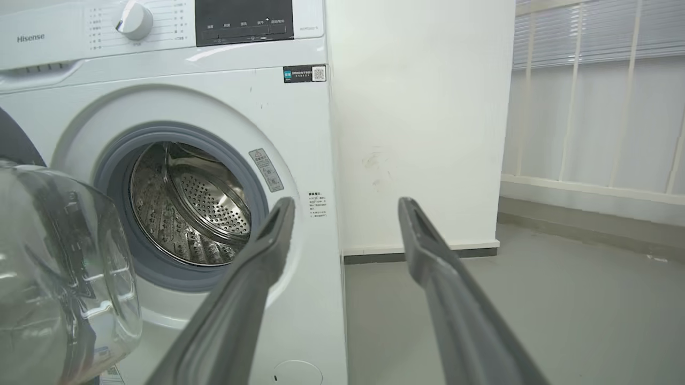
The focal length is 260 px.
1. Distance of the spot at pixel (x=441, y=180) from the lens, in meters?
1.058 m
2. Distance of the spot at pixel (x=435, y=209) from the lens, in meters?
1.094 m
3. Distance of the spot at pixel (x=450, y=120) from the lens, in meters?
0.988 m
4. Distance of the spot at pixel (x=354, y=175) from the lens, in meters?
1.054 m
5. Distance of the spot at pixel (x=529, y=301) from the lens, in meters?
0.885 m
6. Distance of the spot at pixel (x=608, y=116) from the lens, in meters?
1.194 m
